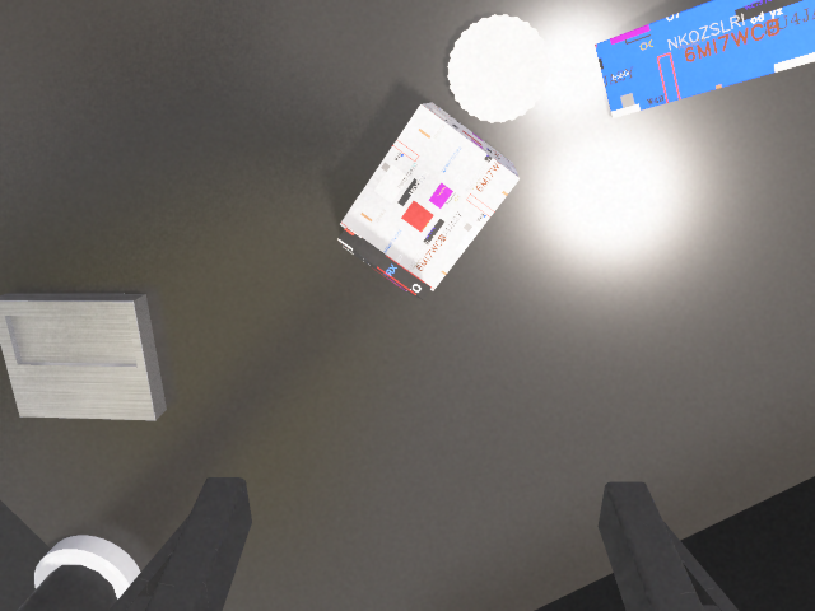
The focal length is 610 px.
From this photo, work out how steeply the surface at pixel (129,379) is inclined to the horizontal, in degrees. 0
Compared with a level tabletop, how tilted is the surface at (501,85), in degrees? 0
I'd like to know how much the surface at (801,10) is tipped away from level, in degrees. 31
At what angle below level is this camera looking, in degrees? 70
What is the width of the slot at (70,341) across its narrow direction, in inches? 1.5
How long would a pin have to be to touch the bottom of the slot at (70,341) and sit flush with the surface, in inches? 0.2
